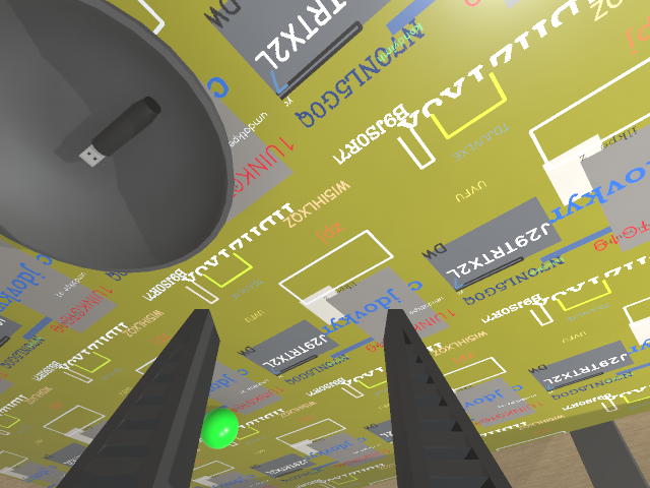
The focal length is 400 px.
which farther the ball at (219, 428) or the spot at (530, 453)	the spot at (530, 453)
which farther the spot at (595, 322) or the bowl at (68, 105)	the spot at (595, 322)
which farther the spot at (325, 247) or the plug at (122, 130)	the spot at (325, 247)
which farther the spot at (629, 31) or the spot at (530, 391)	the spot at (530, 391)
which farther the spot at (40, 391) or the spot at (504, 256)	the spot at (40, 391)
